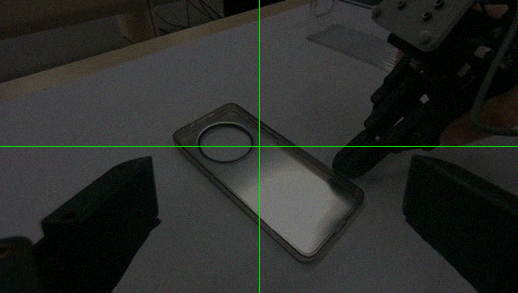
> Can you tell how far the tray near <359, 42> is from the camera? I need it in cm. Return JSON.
{"value_cm": 40.7}
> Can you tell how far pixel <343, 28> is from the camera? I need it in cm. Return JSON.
{"value_cm": 42.1}
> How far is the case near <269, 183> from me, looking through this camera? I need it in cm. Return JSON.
{"value_cm": 23.1}
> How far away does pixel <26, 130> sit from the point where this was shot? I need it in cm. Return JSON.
{"value_cm": 26.3}
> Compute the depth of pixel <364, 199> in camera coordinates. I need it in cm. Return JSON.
{"value_cm": 22.3}
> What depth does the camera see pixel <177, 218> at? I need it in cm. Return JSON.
{"value_cm": 20.4}
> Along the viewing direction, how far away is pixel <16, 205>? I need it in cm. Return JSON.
{"value_cm": 20.3}
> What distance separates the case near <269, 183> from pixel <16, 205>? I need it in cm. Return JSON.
{"value_cm": 19.8}
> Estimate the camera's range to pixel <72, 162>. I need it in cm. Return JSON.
{"value_cm": 23.7}
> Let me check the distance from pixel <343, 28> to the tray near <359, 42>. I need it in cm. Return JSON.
{"value_cm": 3.6}
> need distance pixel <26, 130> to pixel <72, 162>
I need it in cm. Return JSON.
{"value_cm": 7.6}
